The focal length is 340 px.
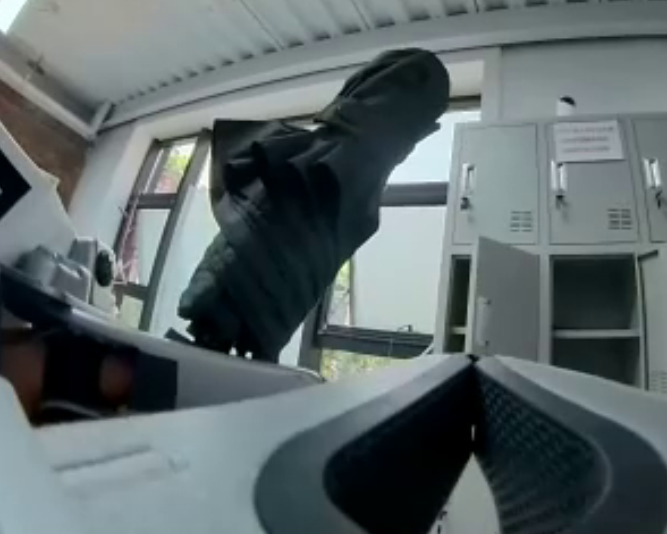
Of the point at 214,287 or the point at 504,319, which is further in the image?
the point at 504,319

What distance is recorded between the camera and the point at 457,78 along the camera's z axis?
172.2 centimetres

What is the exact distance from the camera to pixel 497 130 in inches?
38.18

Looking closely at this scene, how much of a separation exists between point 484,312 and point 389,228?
1.351 metres

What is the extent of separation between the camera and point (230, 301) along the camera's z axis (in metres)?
0.159

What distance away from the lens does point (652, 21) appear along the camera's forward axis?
2.983ft

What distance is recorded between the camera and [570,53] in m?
1.251

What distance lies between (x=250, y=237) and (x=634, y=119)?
45.47 inches

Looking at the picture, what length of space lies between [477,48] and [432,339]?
1629 mm

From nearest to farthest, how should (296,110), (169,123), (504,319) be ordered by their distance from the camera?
(504,319) < (296,110) < (169,123)

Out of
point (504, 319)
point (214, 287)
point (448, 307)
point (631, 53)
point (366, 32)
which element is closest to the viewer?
point (214, 287)

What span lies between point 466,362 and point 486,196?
97.3cm

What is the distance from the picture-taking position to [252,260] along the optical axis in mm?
160

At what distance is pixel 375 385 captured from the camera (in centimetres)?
9.2

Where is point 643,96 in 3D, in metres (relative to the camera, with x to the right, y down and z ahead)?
(1.389, -0.771, 1.008)

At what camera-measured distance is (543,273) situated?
815 mm

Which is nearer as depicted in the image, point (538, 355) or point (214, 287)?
point (214, 287)

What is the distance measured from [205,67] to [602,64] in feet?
9.936

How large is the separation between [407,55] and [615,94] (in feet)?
5.372

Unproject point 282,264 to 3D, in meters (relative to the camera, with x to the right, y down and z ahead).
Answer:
(-0.023, -0.001, 0.165)

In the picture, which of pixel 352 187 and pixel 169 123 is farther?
pixel 169 123

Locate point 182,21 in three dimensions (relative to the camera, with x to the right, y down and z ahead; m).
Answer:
(-1.269, -1.677, 2.282)

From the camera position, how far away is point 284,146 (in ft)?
0.539
